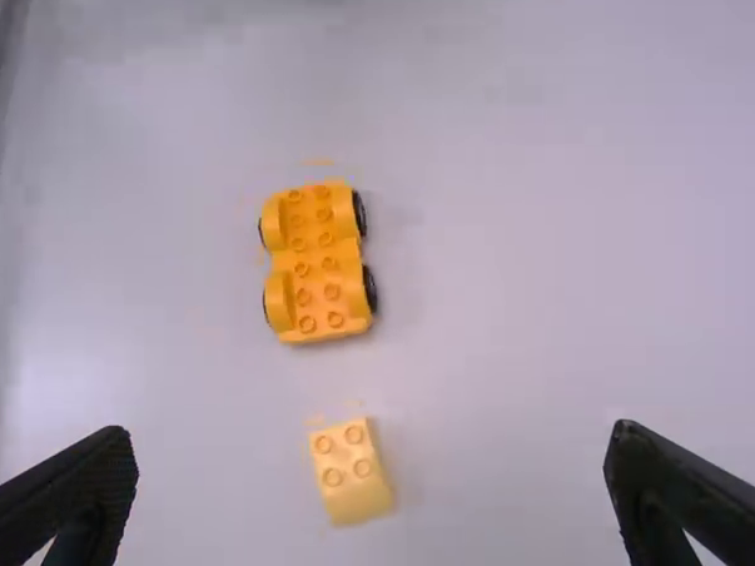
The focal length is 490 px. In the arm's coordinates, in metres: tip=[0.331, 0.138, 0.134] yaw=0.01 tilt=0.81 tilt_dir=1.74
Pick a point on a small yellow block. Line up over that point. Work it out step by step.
Small yellow block: at (352, 478)
Where the gripper would land: (426, 448)
Offset right in the image ≈ -0.035 m
Offset up in the image ≈ -0.014 m
Image right, in the arm's axes = (cos(yaw), sin(yaw)) = (cos(0.01), sin(0.01)) = (1.000, 0.010)
Image up, in the arm's axes = (-sin(yaw), cos(yaw)) = (-0.010, 1.000)
Move = offset right × image right + offset up × image up = -0.035 × (1.000, 0.010) + (-0.014) × (-0.010, 1.000) = (-0.035, -0.014) m
Goal = tip + move = (0.331, 0.138) + (-0.035, -0.014) = (0.296, 0.124) m
Length of the move = √((-0.035)² + (-0.014)²) = 0.038 m
Already lined up (within 0.02 m)? 0.038 ≥ 0.02, so no
